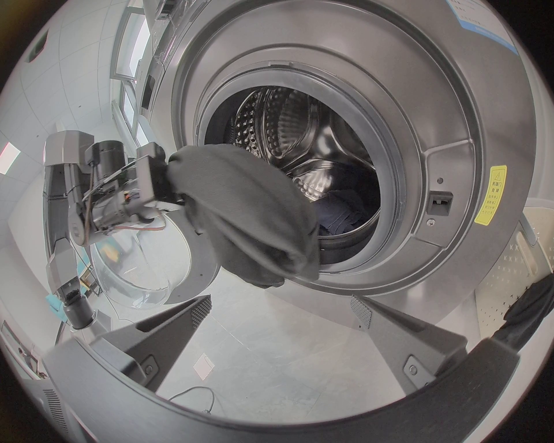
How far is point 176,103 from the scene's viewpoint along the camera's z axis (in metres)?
0.174

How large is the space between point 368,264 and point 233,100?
275 millimetres

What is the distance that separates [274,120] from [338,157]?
23.5cm

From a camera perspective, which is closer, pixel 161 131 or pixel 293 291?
pixel 161 131

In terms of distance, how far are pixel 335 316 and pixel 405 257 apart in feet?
1.069

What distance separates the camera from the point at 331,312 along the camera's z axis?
0.367 metres

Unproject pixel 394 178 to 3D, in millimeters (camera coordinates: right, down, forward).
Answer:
(96, -35, 100)

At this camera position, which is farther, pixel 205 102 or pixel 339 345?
pixel 339 345

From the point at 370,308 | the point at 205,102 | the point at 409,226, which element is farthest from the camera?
the point at 205,102

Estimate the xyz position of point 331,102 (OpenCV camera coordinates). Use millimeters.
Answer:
(40, -89, 90)

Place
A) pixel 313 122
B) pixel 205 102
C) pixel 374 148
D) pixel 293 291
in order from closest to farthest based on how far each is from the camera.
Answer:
pixel 374 148, pixel 205 102, pixel 313 122, pixel 293 291

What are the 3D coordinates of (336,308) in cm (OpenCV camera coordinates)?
(14.9, 22.0, 33.2)

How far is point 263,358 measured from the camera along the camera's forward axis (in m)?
0.385

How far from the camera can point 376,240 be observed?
0.149m

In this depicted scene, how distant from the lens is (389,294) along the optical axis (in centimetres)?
18.8

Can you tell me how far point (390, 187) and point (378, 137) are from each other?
0.043 meters

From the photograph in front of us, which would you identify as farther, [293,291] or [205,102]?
[293,291]

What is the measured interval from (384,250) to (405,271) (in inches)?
2.16

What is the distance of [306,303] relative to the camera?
0.422 metres

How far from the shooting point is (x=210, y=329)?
0.529 m

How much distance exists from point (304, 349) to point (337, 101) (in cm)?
56.8

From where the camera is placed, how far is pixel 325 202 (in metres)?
0.429

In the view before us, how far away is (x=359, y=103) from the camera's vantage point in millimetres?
82
